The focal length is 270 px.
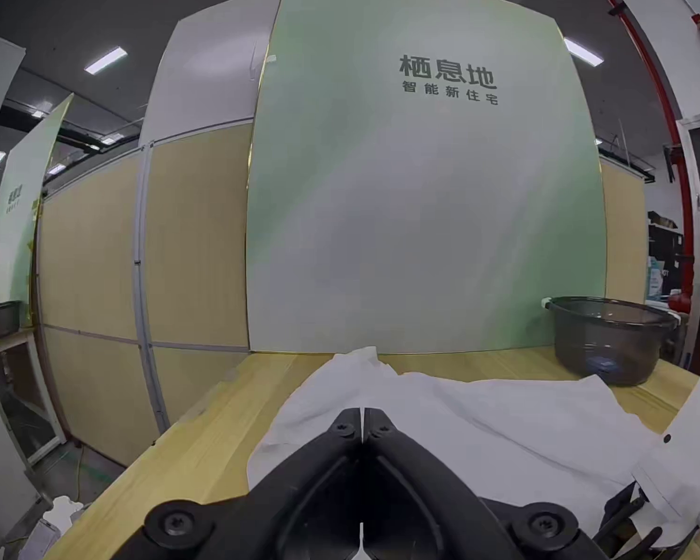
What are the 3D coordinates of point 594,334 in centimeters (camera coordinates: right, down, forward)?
(50.1, 10.5, 39.0)

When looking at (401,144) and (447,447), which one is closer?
(447,447)

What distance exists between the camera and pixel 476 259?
2.139 feet

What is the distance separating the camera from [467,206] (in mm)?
645

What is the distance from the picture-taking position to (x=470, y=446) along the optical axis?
288 millimetres

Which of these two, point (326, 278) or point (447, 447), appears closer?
point (447, 447)

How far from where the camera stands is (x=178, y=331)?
696mm

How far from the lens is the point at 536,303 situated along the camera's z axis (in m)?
0.65

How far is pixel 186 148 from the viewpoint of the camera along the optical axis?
0.67 m

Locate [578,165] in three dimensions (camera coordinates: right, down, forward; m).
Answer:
(0.738, -0.391, 0.612)

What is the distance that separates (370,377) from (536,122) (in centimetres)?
88.9

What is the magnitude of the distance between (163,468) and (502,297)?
810mm

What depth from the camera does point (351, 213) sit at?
0.66m

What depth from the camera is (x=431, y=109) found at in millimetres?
632

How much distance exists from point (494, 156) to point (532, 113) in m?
0.25

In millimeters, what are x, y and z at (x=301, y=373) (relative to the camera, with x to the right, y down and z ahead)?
(-110, 208, 570)

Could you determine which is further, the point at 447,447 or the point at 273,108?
the point at 273,108

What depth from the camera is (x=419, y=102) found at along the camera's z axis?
0.63 meters

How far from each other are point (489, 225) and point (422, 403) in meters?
0.49

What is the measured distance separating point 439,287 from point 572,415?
435 millimetres

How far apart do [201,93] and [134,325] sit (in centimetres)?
79.2
